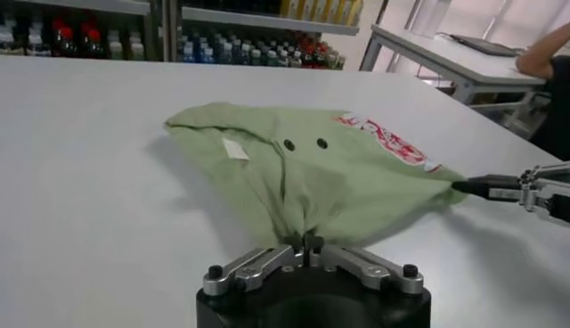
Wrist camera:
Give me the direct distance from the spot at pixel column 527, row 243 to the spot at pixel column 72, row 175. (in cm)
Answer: Straight line: 48.8 cm.
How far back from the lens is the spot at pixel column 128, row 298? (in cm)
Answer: About 19.3 cm.
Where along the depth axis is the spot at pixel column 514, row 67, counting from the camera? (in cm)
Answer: Around 127.3 cm.
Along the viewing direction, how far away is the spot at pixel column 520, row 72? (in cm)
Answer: The camera is 120.5 cm from the spot at pixel column 520, row 72.
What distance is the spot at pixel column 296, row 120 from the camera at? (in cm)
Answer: 36.4 cm.
